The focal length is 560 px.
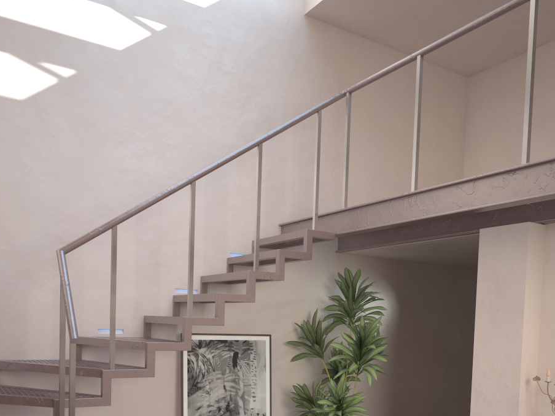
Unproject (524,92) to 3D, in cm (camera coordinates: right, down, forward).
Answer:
(265, -120, 643)

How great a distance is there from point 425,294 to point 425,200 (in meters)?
2.78

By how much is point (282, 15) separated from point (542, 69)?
2773 mm

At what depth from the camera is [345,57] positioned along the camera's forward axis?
20.4 feet

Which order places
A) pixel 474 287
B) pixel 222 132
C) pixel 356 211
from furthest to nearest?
pixel 474 287 > pixel 222 132 > pixel 356 211

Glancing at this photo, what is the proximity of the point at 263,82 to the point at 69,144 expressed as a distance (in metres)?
1.93

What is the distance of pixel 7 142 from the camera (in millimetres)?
4373

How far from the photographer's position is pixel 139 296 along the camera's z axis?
4.67 m

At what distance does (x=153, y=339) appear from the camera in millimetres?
4263

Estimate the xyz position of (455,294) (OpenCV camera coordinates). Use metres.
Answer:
(2.16, 1.02, 6.66)

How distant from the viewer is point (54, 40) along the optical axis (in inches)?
185

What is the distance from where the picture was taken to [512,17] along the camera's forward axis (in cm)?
588

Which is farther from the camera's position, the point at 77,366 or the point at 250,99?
the point at 250,99

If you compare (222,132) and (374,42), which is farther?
(374,42)

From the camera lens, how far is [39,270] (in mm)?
4308

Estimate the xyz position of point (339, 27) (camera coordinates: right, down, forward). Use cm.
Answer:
(62, -174, 620)

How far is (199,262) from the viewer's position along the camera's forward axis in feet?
16.4

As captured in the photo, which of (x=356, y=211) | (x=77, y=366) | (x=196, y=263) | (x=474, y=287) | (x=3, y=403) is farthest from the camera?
(x=474, y=287)

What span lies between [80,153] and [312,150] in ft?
7.36

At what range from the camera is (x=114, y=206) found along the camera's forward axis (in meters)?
4.70

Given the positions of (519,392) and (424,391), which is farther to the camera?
(424,391)

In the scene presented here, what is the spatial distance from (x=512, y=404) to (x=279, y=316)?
239cm

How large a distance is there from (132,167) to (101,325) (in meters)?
1.33
